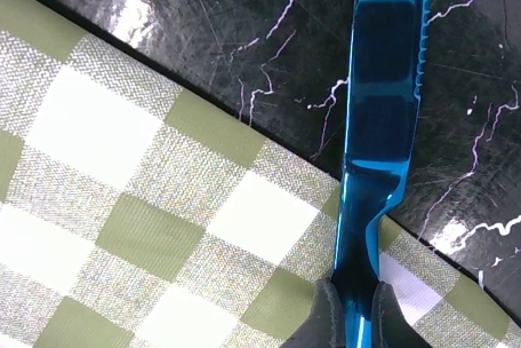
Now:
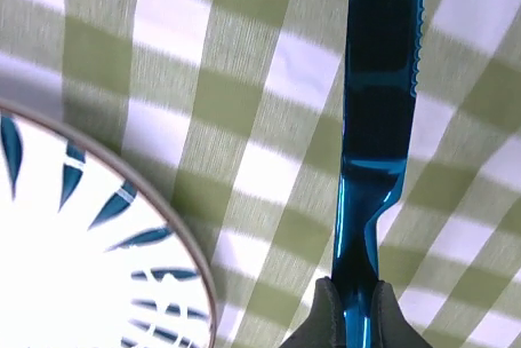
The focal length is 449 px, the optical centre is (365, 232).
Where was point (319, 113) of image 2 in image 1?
out of view
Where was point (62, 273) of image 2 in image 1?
out of view
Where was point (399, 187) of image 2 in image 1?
moved
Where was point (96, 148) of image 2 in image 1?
out of view
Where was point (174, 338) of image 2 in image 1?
out of view
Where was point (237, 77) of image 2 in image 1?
out of view
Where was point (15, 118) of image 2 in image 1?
out of view
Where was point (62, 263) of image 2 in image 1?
out of view
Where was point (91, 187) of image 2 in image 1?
out of view
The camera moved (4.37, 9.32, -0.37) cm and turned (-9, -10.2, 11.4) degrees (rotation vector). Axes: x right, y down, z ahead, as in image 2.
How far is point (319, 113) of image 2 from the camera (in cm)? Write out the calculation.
Match in image 1: out of view, so can't triangulate
Depth: about 18.3 cm
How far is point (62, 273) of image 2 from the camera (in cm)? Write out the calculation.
Match in image 1: out of view, so can't triangulate
Depth: about 22.4 cm
